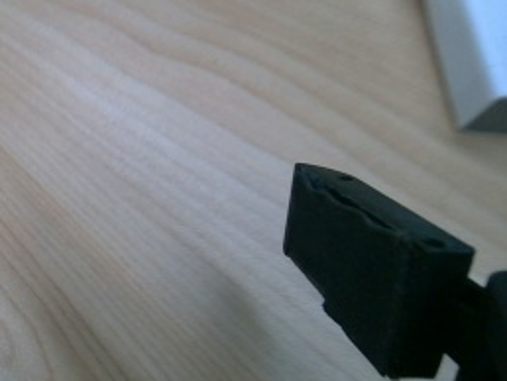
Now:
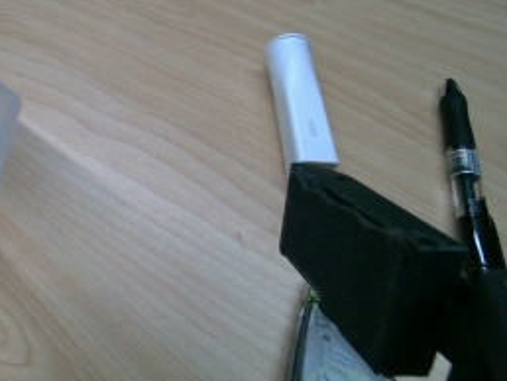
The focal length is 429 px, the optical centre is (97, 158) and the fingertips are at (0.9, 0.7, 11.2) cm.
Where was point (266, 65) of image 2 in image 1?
out of view
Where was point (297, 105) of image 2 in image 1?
[482, 10]
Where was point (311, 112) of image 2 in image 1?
out of view
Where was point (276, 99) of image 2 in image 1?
[431, 7]
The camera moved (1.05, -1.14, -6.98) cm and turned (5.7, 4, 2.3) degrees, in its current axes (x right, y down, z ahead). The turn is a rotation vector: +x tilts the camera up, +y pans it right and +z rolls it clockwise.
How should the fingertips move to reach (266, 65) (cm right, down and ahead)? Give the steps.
Same point in image 1: out of view, so can't triangulate
Estimated depth ≈ 27.0 cm
Right of the camera = (x - centre x) × depth / focal length = (266 - 97) × 27.0 / 429 = 10.6 cm
Down from the camera = (y - centre y) × depth / focal length = (65 - 158) × 27.0 / 429 = -5.9 cm
Offset = (right, down, depth) - fingertips = (10.6, -5.9, 27.0) - (0.9, 0.7, 11.2) = (9.7, -6.6, 15.8) cm
Would the fingertips close on that exact spot? no
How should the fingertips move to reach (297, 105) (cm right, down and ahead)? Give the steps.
Same point in image 1: (482, 10)
Lens distortion: small
With the camera's turn undone = (482, 10) rotated by (-5.7, -4, -2.3) degrees = (416, 50)
Parallax in x = 416 - 297 = 119 px
Pixels from centre = 416 - 97 = 319 px
Depth = (focal length × move right - pixels from centre × move ahead) / parallax = (429 × 1.05 - 319 × (-6.98)) / 119 = (450.45 - (-2226.62)) / 119 = 2677.07 / 119 = 22.5 cm
Right of the camera = (x - centre x) × depth / focal length = (297 - 97) × 22.5 / 429 = 10.5 cm
Down from the camera = (y - centre y) × depth / focal length = (105 - 158) × 22.5 / 429 = -2.8 cm
Offset = (right, down, depth) - fingertips = (10.5, -2.8, 22.5) - (0.9, 0.7, 11.2) = (9.6, -3.5, 11.3) cm
Would the fingertips close on that exact spot? no
